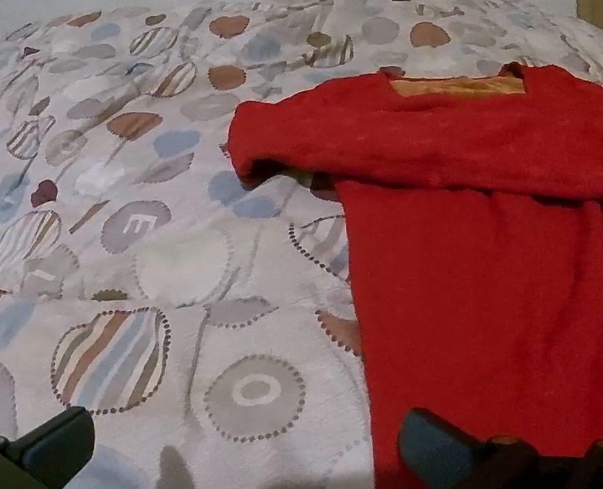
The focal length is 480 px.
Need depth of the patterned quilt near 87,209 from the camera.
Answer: approx. 41.6 centimeters
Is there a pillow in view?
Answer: No, there is no pillow in view.
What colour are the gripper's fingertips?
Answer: Dark grey or black
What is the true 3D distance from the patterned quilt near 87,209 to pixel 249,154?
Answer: approx. 16.7 centimeters
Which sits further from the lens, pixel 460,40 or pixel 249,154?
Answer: pixel 460,40
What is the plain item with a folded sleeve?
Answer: A long-sleeved top
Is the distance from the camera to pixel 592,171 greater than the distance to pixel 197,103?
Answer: no
